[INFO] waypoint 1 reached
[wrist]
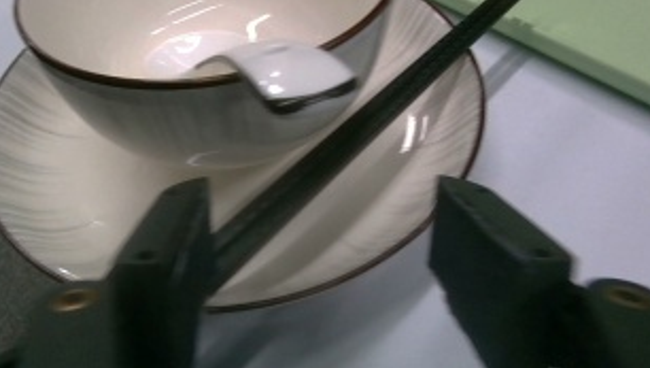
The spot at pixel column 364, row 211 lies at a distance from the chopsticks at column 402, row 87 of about 4.4 cm.
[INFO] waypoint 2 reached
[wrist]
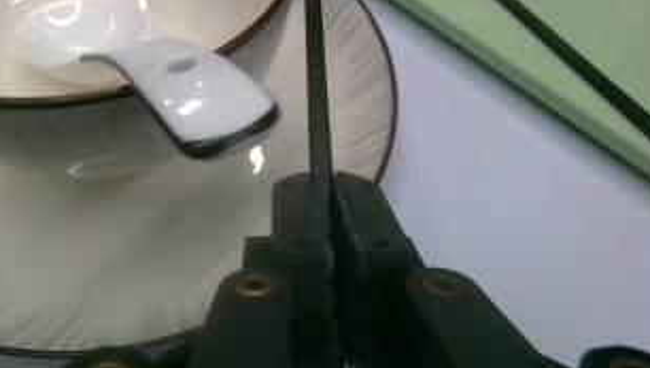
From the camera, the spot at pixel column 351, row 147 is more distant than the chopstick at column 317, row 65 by 4.2 cm.
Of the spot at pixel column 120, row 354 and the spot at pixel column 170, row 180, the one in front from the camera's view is the spot at pixel column 120, row 354.
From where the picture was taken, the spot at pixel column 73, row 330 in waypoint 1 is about 5.9 cm away.
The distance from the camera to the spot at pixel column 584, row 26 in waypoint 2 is 24.1 cm.
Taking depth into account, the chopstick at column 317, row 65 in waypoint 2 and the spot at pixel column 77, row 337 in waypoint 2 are 9.3 cm apart.
